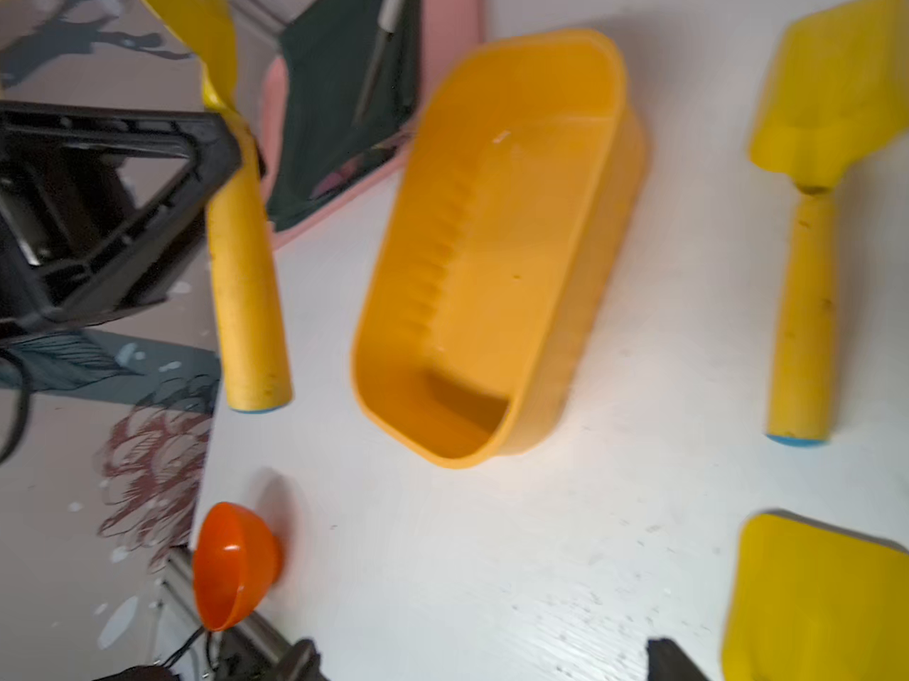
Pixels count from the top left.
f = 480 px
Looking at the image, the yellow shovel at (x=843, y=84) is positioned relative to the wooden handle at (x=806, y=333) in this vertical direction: up.
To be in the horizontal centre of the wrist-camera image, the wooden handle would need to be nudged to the left.
